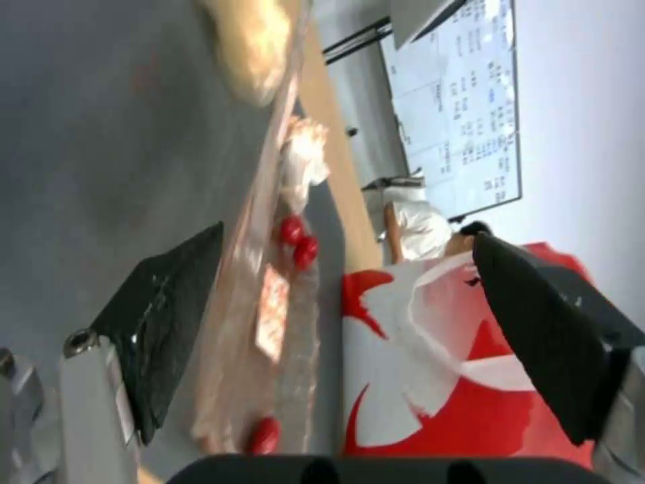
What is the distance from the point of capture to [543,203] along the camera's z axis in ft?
9.990

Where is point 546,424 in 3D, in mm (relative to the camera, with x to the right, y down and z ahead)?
(197, 119, 284)

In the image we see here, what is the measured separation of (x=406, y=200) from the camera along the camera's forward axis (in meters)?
2.267

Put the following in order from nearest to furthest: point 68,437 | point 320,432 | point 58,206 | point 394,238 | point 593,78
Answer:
point 68,437, point 58,206, point 320,432, point 394,238, point 593,78

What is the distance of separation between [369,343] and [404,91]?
265.8 centimetres

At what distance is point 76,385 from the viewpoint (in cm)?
6.4

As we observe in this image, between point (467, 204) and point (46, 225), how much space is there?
11.517 ft

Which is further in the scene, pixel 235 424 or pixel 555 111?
pixel 555 111

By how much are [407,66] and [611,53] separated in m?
1.441

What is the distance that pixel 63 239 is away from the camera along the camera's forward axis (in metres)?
0.135

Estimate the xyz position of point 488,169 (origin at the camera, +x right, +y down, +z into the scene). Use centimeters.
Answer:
(153.2, -52.0, 301.8)

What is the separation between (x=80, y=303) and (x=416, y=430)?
0.301 m

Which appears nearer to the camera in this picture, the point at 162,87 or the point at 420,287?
the point at 162,87

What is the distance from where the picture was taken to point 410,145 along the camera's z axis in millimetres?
3016

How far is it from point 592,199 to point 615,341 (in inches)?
147.01

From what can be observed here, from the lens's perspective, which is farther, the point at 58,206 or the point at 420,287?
the point at 420,287

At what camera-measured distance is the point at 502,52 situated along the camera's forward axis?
97.53 inches

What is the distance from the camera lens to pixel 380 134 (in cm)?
315.1

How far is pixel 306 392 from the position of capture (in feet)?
0.848

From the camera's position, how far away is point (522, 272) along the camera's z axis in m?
0.098

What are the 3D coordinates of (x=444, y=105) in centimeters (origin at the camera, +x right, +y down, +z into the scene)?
(103.6, -88.8, 277.9)

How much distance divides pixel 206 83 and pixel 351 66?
283.6 centimetres

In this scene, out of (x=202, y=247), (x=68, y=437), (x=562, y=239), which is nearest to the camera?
(x=68, y=437)
